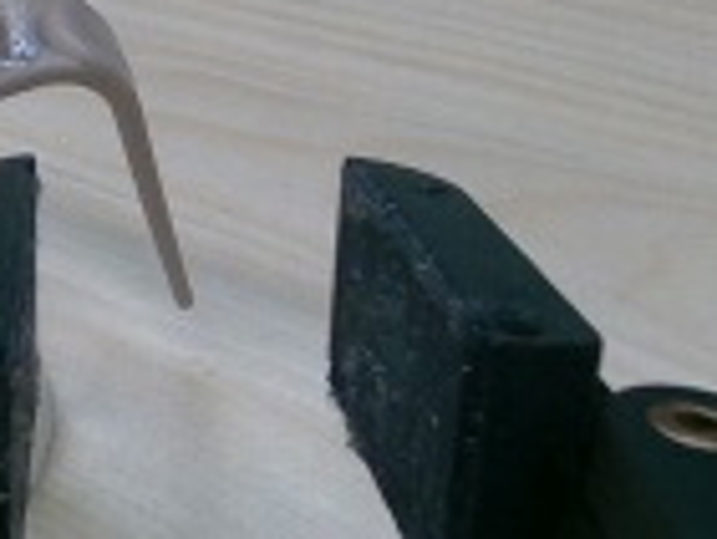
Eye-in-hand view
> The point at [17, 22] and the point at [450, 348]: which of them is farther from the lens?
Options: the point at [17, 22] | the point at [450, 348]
the point at [17, 22]
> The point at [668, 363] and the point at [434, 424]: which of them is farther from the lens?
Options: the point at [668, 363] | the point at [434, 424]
the point at [668, 363]
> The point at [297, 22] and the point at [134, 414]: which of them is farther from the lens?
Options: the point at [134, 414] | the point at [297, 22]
the point at [297, 22]
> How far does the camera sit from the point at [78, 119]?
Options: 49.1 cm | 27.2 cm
27.2 cm
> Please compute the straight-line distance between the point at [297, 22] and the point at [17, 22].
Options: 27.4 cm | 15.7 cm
15.7 cm
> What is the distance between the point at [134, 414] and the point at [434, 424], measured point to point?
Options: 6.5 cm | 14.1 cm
14.1 cm
